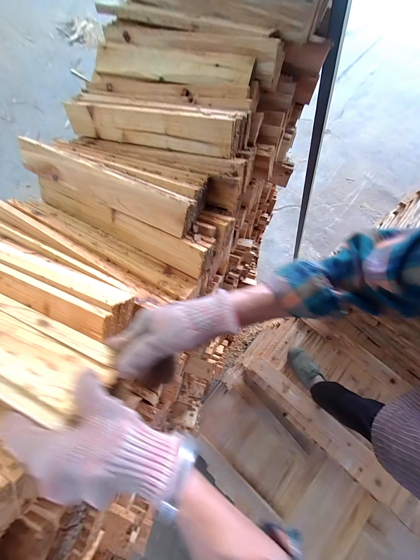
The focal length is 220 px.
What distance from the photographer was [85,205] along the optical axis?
53.9 cm

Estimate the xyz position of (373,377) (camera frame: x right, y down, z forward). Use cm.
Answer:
(72.3, 43.0, 95.4)

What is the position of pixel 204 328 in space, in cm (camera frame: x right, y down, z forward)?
(-0.6, 5.3, 23.4)

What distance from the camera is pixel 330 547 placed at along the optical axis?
1043 millimetres

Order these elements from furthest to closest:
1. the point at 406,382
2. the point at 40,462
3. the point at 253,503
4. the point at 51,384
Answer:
the point at 253,503
the point at 406,382
the point at 51,384
the point at 40,462

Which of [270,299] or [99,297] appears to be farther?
[99,297]

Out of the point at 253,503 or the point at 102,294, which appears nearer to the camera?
the point at 102,294

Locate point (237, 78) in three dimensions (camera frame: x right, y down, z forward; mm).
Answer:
(65, -487, 522)

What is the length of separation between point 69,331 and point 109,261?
23.0 cm

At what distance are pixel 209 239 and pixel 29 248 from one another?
15.43 inches

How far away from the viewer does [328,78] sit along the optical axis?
71.3 cm

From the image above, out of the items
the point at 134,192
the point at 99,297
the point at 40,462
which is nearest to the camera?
the point at 40,462

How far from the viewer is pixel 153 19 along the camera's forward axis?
558mm

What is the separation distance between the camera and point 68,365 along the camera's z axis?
0.254 m

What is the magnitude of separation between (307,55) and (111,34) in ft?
1.783

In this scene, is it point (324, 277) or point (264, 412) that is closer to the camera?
point (324, 277)

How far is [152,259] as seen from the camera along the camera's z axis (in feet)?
1.683

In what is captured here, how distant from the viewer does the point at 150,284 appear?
461 mm

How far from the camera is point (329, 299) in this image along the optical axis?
0.255 metres

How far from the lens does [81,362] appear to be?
0.853 ft

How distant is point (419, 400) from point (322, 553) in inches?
44.92

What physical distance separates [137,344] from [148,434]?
0.081 m

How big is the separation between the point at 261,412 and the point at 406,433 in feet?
2.957
